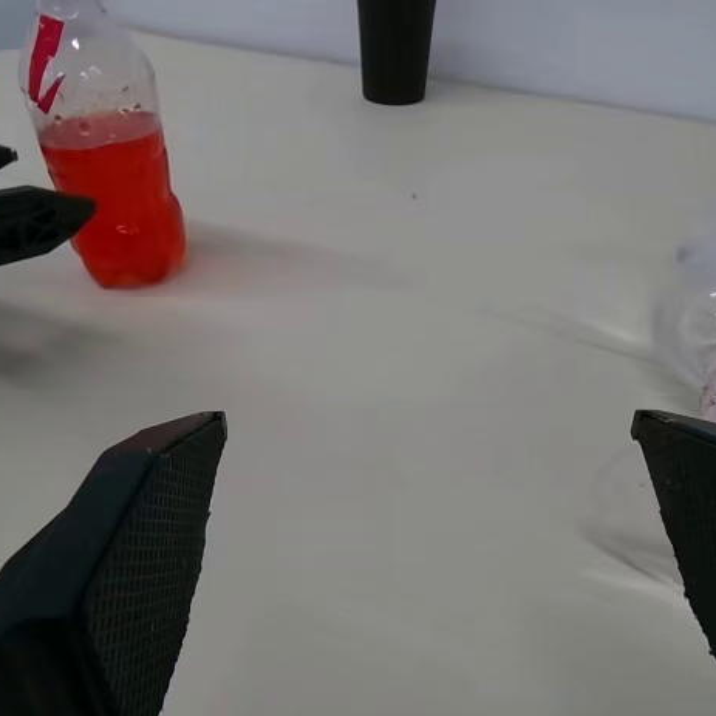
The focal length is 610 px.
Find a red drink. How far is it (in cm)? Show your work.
Position in the image: (105, 158)
Opposite edges: (95, 114), (137, 286)
Size in the image = sqrt((137 - 95)^2 + (286 - 114)^2) = 177 px
True size: about 8.9 cm
Depth = focal length * true size / size in the image = 610 * 8.9 / 177 = 30.7 cm
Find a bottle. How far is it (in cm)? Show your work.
Position in the image: (85, 78)
Opposite edges: (46, 157), (159, 122)
Size in the image = sqrt((159 - 46)^2 + (157 - 122)^2) = 118 px
True size: about 5.6 cm
Depth = focal length * true size / size in the image = 610 * 5.6 / 118 = 28.9 cm
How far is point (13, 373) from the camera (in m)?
0.282
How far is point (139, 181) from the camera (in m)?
0.303
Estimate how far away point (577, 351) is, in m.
0.300
